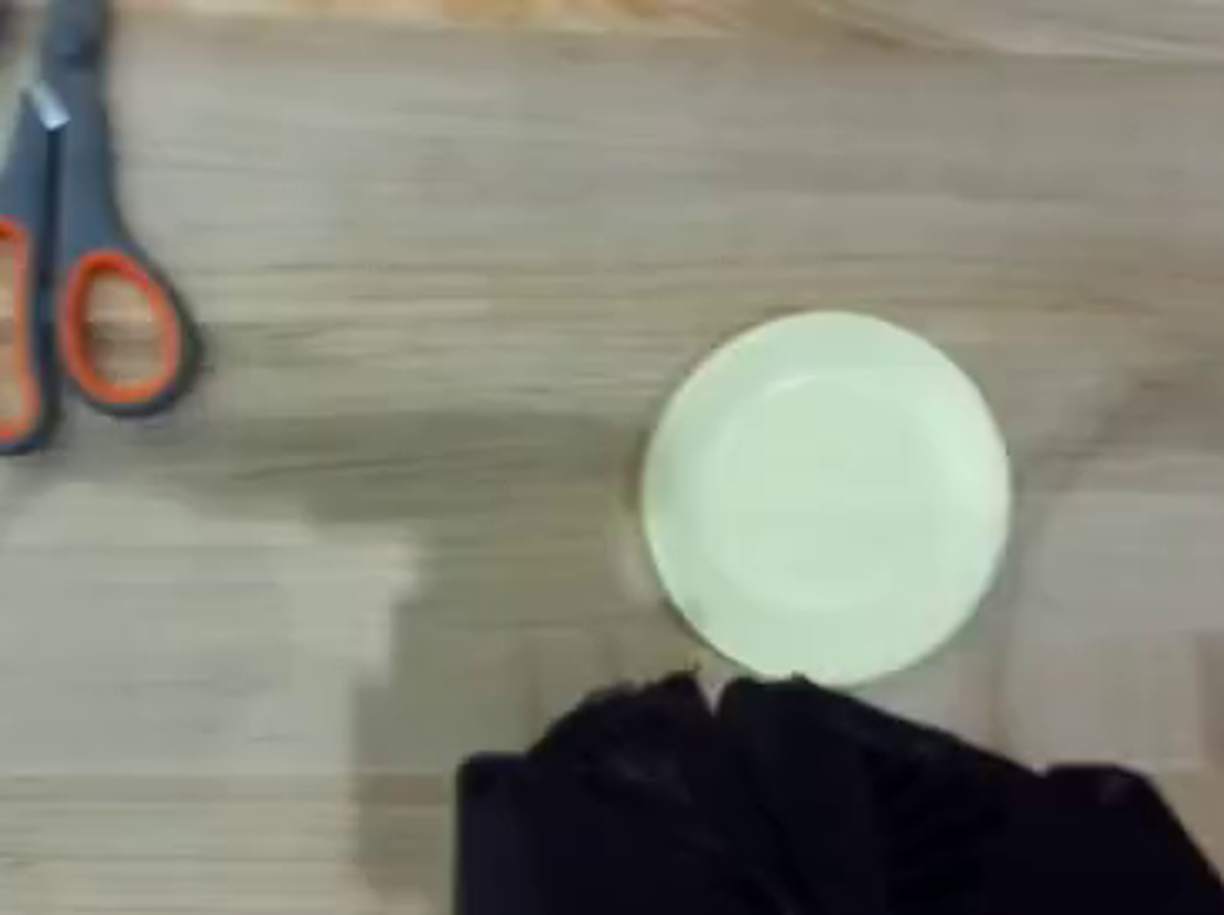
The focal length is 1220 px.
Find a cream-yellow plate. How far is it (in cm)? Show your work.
Pixel: (829, 497)
Edges: (638, 499), (1014, 499)
Apparent size = 1014 - 638 = 376 px
Real size ~ 11.8 cm
Distance from the camera = focal length * real size / apparent size = 1220 * 11.8 / 376 = 38.3 cm
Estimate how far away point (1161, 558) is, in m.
0.39
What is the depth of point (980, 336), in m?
0.39
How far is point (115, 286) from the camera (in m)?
0.37
